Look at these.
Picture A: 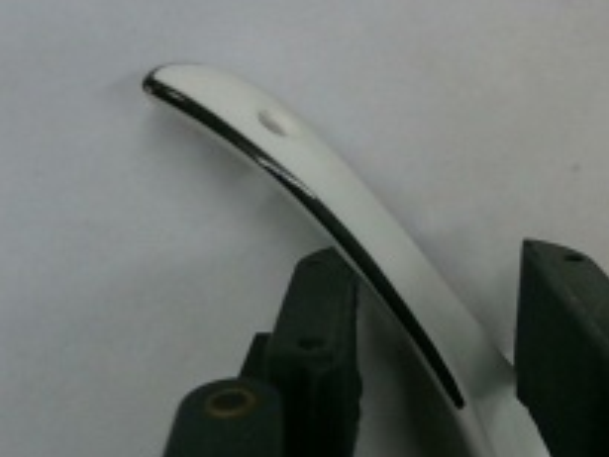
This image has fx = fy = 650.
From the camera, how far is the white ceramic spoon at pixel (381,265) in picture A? around 93 millimetres
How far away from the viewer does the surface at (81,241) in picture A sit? around 109 millimetres
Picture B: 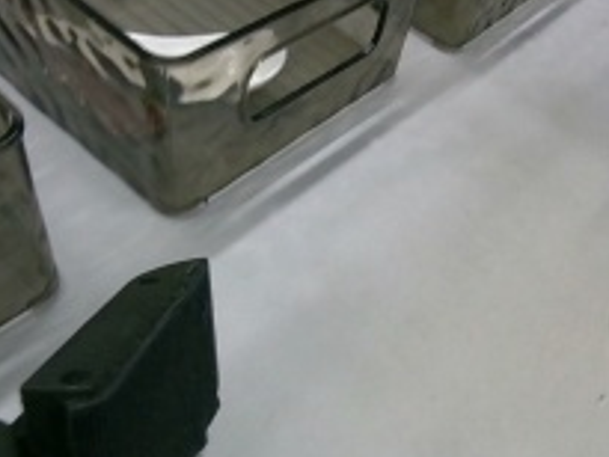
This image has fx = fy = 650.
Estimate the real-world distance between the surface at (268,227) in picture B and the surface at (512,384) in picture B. around 114 millimetres
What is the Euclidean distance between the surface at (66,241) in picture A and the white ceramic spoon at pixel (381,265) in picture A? around 52 millimetres
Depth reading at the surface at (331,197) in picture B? around 278 millimetres
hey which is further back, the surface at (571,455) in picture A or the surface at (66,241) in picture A the surface at (66,241) in picture A
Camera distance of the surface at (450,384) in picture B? around 231 millimetres
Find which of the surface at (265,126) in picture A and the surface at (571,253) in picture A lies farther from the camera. the surface at (265,126) in picture A
